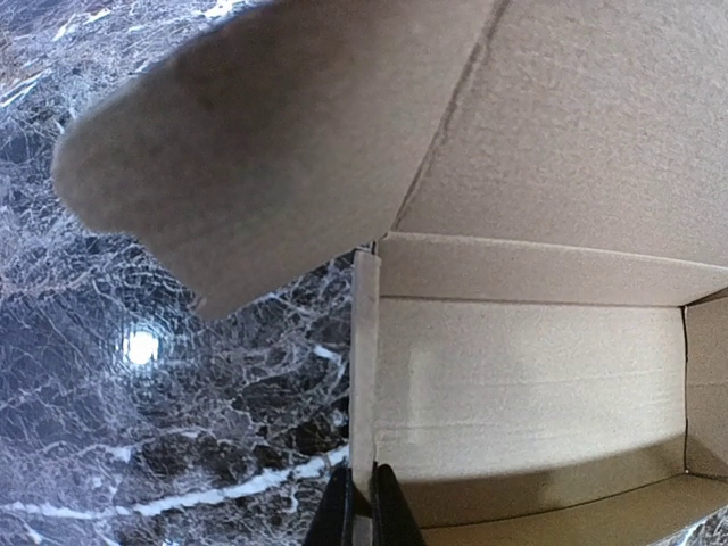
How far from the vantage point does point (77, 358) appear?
0.133 m

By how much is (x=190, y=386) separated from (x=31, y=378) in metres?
0.079

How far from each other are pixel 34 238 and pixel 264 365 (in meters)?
0.128

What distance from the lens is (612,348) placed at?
0.149 metres

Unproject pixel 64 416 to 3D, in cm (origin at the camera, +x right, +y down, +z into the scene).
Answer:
(-12.2, 6.0, 12.5)

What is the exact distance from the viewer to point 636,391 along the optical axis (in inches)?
5.73

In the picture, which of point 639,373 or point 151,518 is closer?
point 151,518

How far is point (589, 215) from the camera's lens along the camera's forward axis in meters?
0.082

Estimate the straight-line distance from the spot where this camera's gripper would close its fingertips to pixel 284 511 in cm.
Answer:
6.2

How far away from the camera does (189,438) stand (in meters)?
0.133

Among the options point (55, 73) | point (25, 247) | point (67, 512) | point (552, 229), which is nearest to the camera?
point (552, 229)

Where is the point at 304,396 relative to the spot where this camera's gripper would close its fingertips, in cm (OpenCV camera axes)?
(-2.2, -0.7, 5.2)

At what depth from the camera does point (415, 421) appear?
0.451ft

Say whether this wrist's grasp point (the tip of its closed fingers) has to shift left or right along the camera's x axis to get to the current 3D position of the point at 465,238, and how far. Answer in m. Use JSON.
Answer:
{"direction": "right", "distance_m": 0.026}

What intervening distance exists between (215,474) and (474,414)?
10.3cm

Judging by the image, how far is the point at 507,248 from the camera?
0.336ft

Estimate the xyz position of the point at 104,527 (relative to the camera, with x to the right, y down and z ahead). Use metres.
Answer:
(-0.105, 0.105, 0.115)

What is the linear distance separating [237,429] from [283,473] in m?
0.025

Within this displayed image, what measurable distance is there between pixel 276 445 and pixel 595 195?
5.26 inches

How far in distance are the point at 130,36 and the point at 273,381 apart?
215mm

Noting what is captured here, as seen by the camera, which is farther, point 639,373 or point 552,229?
point 639,373

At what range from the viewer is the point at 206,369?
142 mm

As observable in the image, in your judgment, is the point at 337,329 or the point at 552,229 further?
the point at 337,329

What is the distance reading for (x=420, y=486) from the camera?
132mm

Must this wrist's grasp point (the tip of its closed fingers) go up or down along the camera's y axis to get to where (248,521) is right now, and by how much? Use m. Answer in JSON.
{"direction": "down", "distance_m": 0.042}

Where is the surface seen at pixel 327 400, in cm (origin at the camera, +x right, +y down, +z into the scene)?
(-1.1, 4.9, 14.5)

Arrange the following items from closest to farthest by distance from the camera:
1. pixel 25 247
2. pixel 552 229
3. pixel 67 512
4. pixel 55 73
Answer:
pixel 552 229, pixel 67 512, pixel 25 247, pixel 55 73
